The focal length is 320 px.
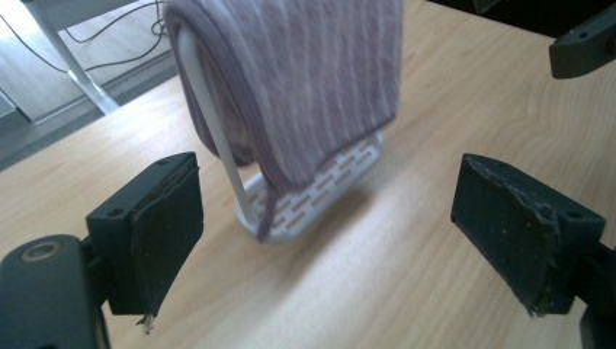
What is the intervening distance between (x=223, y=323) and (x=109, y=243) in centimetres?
18.6

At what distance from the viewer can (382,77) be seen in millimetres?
228

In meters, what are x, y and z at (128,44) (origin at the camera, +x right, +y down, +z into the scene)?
(-0.976, -0.708, 1.702)

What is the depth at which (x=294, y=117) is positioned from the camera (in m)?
0.185

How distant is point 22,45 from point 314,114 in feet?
7.379

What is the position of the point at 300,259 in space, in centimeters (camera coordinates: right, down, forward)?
(-0.7, 6.9, 25.7)

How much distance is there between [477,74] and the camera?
15.51 inches

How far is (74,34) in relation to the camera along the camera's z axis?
1.791 metres

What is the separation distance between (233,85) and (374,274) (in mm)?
177

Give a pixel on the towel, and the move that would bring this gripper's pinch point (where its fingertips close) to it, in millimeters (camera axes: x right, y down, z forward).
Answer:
(313, 80), offset (-7, -58, 75)

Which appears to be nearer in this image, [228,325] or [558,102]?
[228,325]

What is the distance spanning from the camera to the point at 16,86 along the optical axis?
147.1 centimetres

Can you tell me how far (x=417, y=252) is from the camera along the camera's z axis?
0.841 feet

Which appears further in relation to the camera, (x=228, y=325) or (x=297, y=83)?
(x=228, y=325)

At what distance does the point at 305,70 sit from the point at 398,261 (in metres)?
0.165

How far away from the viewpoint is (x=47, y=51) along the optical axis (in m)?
1.652

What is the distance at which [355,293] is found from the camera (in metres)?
0.239

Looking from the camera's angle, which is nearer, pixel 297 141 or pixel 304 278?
pixel 297 141
